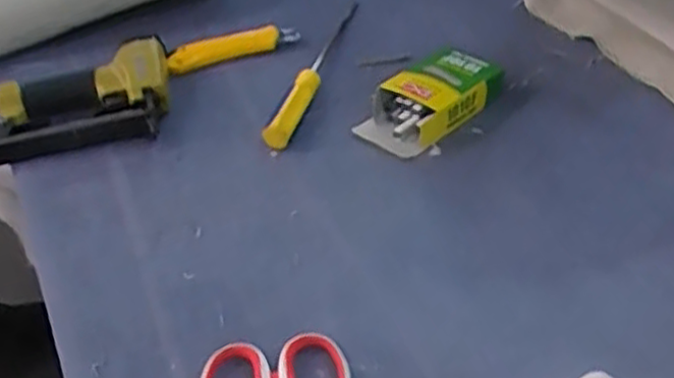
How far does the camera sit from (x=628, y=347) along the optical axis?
20.54 inches

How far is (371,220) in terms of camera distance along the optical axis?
2.096ft

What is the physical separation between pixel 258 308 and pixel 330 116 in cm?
27.4

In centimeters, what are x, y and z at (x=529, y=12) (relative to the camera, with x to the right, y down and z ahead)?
(23.6, -21.5, 91.8)

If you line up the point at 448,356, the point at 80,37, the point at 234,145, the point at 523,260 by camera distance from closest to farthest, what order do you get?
the point at 448,356 < the point at 523,260 < the point at 234,145 < the point at 80,37

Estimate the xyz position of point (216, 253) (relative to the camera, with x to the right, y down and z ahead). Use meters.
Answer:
(-0.100, 0.053, 0.622)

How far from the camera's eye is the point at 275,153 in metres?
0.716

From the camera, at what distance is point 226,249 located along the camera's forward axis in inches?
24.56

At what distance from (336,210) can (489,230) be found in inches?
5.18

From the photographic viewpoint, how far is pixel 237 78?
82.9 centimetres

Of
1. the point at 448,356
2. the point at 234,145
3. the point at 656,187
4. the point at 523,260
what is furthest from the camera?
the point at 234,145

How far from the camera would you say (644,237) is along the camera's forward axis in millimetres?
602

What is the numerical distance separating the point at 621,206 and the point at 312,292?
0.897 ft

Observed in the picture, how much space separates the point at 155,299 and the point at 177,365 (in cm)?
7.8

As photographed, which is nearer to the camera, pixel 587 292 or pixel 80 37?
pixel 587 292

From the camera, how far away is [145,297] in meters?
0.592

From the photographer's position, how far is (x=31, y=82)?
2.729 feet

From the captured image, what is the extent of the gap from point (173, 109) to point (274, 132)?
118 millimetres

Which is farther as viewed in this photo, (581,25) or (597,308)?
(581,25)

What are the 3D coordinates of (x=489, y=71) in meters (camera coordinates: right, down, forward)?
(0.157, -0.120, 0.772)

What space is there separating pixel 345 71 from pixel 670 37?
0.334 m

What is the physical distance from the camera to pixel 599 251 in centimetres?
58.8

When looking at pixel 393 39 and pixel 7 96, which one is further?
pixel 393 39
